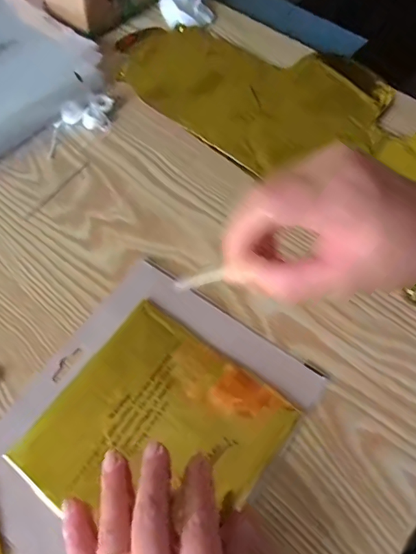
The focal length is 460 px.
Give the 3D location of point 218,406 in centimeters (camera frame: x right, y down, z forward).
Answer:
(0.7, 8.6, 31.6)

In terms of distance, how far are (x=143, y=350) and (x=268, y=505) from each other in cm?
12.5

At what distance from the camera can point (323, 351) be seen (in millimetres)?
338

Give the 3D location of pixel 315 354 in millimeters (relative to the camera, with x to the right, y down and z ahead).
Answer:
(76, 55, 336)

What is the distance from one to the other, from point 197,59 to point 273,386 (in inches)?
13.65

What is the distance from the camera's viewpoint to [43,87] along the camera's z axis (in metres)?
0.447

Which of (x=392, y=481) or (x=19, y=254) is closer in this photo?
(x=392, y=481)

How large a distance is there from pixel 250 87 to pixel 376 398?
1.018 feet

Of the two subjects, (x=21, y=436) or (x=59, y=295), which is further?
(x=59, y=295)

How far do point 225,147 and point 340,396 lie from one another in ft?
0.790

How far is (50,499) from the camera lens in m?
0.287

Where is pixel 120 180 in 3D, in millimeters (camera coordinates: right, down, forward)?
(-80, -88, 413)

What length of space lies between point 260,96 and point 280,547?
1.235 feet

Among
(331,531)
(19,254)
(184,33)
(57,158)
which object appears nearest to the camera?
(331,531)

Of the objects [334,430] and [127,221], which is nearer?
[334,430]

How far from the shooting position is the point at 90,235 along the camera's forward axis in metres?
0.382

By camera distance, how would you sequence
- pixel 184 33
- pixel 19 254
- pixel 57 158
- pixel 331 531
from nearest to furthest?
1. pixel 331 531
2. pixel 19 254
3. pixel 57 158
4. pixel 184 33

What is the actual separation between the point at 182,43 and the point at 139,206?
0.215 metres

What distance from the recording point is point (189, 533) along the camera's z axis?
0.239 m

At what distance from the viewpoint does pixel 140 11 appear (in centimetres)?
54.0

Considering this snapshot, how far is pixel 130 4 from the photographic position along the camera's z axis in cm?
51.9

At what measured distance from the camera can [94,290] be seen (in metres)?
0.359

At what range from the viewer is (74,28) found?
50.0 centimetres
